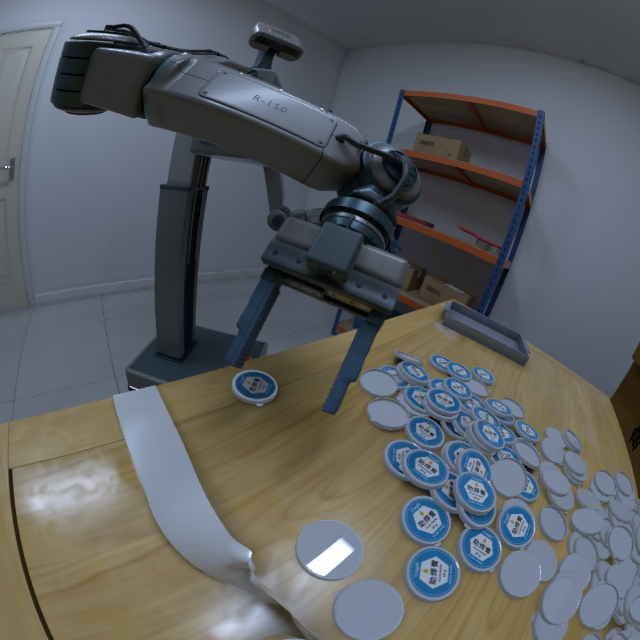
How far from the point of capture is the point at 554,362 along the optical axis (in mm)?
650

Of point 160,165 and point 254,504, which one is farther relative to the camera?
point 160,165

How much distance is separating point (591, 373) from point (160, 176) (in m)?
3.214

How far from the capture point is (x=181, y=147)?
660 mm

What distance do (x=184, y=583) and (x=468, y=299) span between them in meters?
1.596

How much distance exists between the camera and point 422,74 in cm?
149.1

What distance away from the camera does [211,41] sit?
3.853ft

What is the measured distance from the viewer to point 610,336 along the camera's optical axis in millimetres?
1010

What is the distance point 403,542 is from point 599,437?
563 millimetres

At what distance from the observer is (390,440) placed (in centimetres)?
28.6

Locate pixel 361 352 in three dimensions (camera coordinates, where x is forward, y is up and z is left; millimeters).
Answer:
(203, -24, -31)

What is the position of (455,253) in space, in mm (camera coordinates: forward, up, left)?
(1720, 460, -937)

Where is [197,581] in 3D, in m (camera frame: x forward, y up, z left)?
(0.115, -0.178, 0.084)

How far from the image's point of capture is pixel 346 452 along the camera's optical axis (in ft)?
0.852

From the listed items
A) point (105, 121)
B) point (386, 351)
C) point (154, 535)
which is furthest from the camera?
point (105, 121)

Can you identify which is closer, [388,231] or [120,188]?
[388,231]

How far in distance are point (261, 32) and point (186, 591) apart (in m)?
1.050

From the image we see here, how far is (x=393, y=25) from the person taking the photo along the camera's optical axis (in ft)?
4.070

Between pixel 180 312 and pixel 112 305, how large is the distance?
1.225m

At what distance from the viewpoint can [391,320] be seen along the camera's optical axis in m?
0.595

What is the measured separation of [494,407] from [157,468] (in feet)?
1.453

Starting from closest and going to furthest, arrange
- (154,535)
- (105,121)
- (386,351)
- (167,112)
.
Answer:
1. (154,535)
2. (167,112)
3. (386,351)
4. (105,121)

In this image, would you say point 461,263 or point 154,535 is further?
point 461,263
